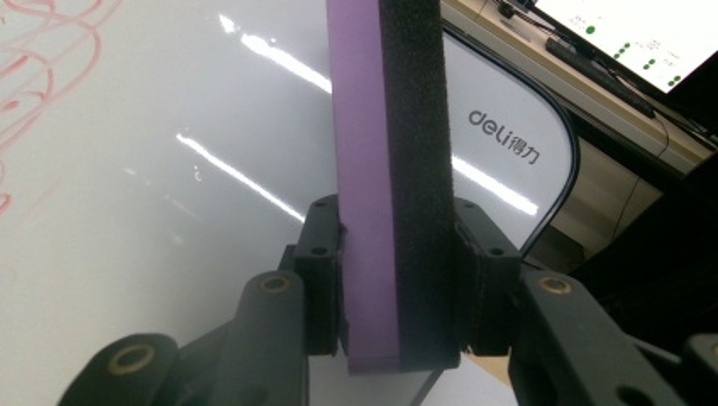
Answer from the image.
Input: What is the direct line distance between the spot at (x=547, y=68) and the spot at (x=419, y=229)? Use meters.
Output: 1.237 m
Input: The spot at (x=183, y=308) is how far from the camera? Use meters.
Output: 0.140 m
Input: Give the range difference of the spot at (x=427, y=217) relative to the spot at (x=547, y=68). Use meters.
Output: -1.023 m
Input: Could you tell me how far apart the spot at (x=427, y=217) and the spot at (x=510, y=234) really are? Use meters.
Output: 0.064 m
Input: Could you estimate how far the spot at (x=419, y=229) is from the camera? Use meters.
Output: 0.086 m
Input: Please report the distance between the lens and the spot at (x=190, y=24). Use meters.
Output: 0.143 m
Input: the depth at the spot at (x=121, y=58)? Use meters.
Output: 0.144 m
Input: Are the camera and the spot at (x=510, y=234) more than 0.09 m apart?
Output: yes
